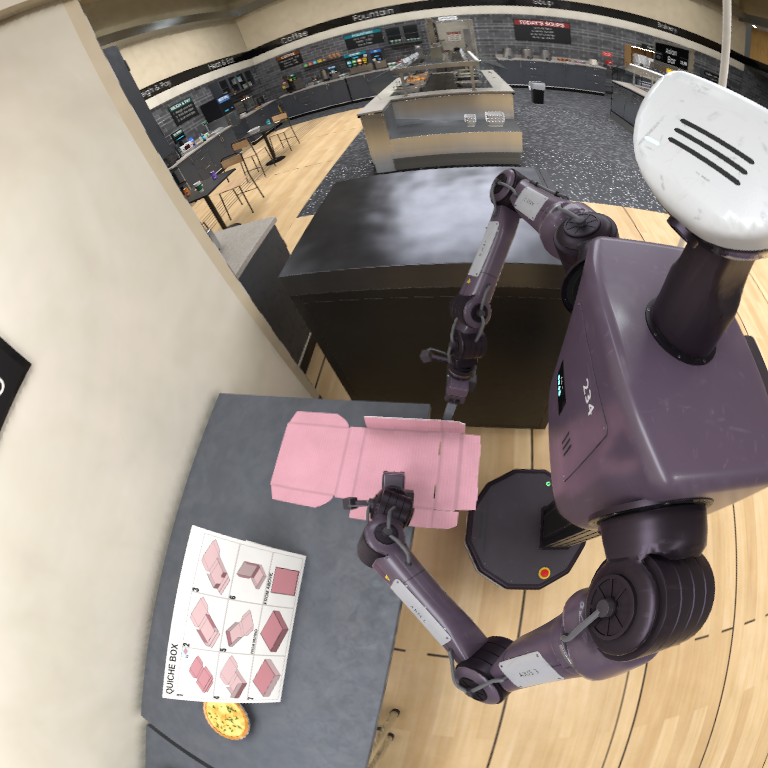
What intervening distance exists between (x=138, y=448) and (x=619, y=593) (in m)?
1.085

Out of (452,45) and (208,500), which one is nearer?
(208,500)

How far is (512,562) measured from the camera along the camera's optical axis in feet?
3.686

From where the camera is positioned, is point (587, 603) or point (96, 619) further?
point (96, 619)

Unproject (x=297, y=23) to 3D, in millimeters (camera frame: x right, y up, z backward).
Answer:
(-2473, 10307, -5432)

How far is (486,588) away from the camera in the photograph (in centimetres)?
129.7

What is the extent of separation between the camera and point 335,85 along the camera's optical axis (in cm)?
686.6

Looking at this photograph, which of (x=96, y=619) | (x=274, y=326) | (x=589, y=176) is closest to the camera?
(x=96, y=619)

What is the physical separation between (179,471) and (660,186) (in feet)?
4.052

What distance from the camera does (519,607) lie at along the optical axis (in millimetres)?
1209

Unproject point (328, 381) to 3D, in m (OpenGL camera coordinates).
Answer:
(-0.351, 0.016, -2.117)

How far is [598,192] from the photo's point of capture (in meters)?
2.706

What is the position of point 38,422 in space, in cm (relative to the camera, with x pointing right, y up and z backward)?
(-80.0, -8.9, -48.4)

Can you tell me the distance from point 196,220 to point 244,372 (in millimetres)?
626

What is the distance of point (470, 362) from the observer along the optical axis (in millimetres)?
747

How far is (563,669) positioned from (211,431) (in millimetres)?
1126

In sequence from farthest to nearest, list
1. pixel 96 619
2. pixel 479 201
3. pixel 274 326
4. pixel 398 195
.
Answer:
pixel 274 326, pixel 398 195, pixel 479 201, pixel 96 619

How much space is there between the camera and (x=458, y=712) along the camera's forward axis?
983 millimetres

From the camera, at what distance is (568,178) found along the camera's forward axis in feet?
9.631

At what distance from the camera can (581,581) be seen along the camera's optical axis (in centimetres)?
119.0

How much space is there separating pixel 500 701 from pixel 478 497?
3.365 feet

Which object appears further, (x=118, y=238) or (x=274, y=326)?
(x=274, y=326)

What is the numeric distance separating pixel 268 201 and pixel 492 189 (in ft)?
14.681
